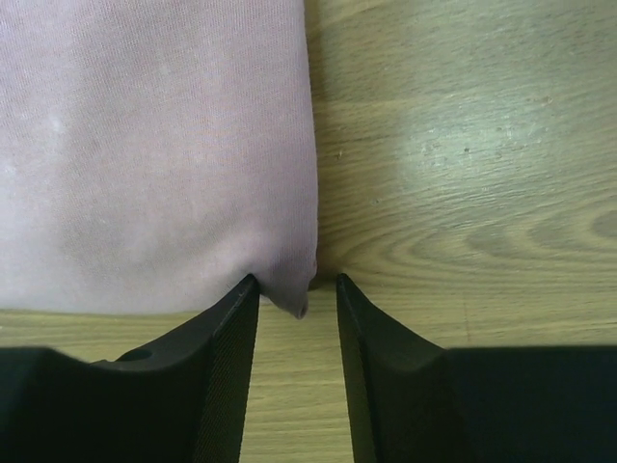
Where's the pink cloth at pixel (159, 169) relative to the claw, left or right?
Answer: left
